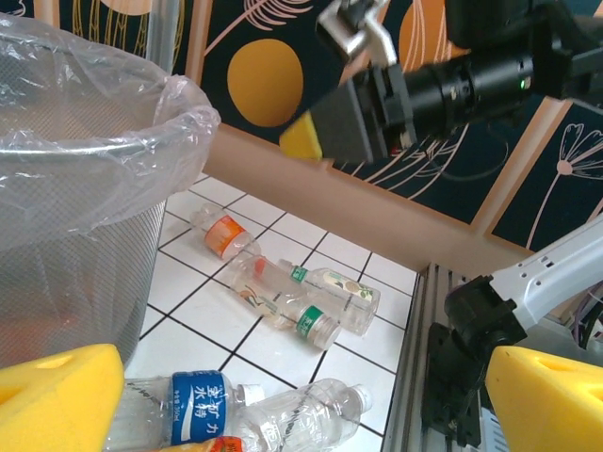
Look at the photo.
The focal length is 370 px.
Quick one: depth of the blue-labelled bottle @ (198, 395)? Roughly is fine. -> I'd estimate 331 mm.
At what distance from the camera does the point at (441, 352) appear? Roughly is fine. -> Somewhere near 519 mm.
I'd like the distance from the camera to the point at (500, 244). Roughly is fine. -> Around 745 mm.
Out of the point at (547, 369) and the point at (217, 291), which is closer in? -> the point at (547, 369)
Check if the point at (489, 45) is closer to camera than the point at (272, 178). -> yes
